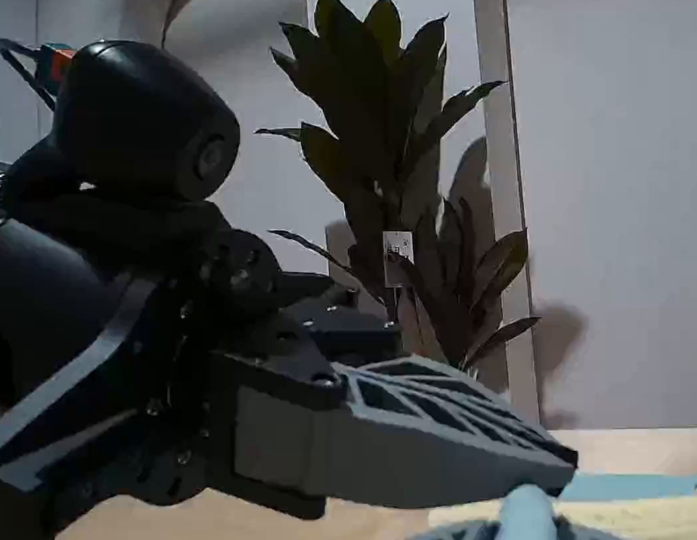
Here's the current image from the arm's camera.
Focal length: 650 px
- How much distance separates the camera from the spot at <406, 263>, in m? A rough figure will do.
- Roughly 1.47 metres from the viewpoint.
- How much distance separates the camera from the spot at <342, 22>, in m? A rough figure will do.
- Roughly 1.36 metres from the viewpoint.
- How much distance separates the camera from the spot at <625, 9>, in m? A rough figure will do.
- Roughly 1.53 metres from the viewpoint.
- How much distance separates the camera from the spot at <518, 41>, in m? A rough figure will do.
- Roughly 1.70 metres from the viewpoint.
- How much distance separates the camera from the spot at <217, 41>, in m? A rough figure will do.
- Roughly 2.31 metres from the viewpoint.
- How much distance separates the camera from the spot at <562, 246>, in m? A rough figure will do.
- Roughly 1.62 metres from the viewpoint.
